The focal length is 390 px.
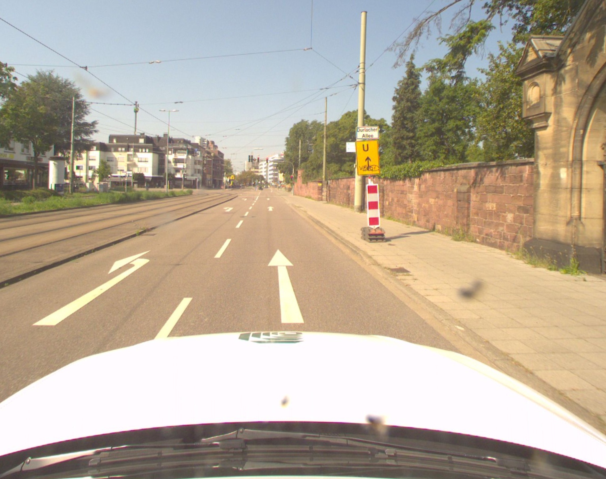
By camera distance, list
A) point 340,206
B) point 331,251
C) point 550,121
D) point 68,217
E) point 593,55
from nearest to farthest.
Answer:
point 593,55 < point 550,121 < point 331,251 < point 68,217 < point 340,206

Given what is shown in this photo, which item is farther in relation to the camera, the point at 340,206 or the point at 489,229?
the point at 340,206

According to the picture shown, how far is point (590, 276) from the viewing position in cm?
649

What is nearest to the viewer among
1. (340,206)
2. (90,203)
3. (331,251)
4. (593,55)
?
(593,55)

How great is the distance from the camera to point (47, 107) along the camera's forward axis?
113ft

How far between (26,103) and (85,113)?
36.5 metres

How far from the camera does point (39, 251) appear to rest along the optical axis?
8223mm

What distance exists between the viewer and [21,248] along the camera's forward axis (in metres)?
8.63

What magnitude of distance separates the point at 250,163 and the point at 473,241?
5263 cm

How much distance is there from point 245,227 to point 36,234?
21.8 feet

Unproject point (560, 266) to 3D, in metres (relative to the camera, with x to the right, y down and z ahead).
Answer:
(4.17, 0.39, 6.97)

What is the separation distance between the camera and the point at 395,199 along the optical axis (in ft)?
52.9

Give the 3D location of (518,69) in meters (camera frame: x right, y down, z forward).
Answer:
(4.13, -3.26, 7.56)

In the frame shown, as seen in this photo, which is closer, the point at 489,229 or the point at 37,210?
the point at 489,229

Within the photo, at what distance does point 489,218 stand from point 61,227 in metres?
13.2

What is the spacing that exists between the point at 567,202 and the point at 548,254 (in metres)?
0.92

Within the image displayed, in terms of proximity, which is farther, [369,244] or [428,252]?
[369,244]

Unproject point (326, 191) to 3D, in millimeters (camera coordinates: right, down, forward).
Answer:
(2080, -4574, 37468)

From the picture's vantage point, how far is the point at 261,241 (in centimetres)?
1059

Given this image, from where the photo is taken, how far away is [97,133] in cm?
6045

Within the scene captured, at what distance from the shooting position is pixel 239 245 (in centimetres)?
1008

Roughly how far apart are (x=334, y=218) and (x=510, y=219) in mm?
8742

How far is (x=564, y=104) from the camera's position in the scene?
688 cm
